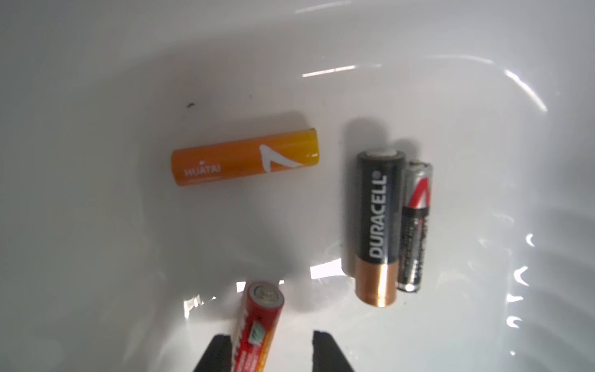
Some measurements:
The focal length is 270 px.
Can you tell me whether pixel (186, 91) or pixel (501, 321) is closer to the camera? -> pixel (186, 91)
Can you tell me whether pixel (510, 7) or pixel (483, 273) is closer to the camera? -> pixel (510, 7)
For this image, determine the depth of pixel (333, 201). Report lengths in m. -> 0.094 m
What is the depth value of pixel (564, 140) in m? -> 0.094 m
